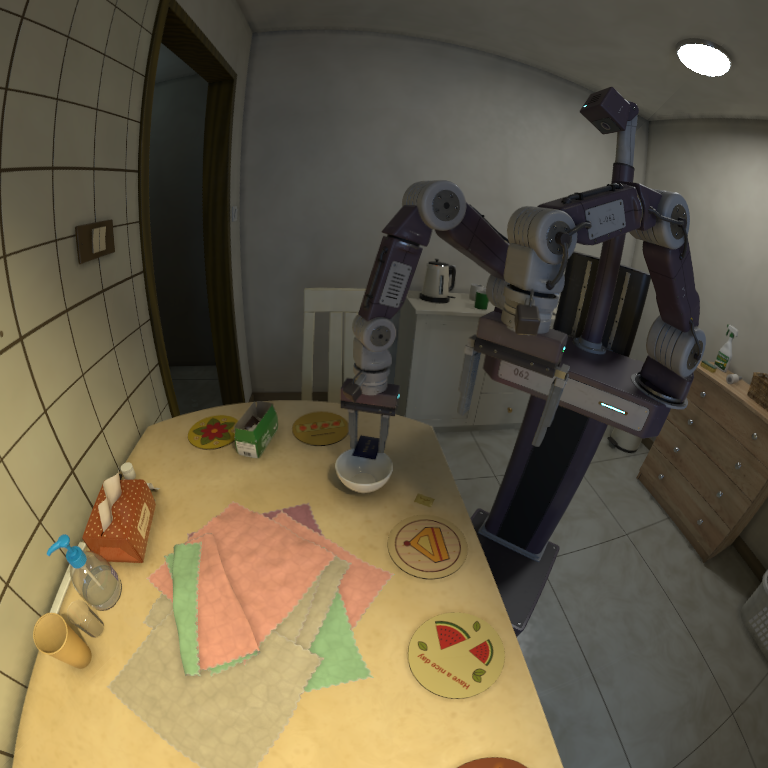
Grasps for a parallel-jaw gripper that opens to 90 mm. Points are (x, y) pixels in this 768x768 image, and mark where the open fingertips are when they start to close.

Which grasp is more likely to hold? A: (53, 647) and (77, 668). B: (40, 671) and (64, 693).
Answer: A

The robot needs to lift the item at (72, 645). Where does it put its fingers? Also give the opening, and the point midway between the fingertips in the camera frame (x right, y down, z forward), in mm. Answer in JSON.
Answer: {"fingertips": [[61, 668], [80, 629]], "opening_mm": 82, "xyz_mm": [-475, 401, 266]}

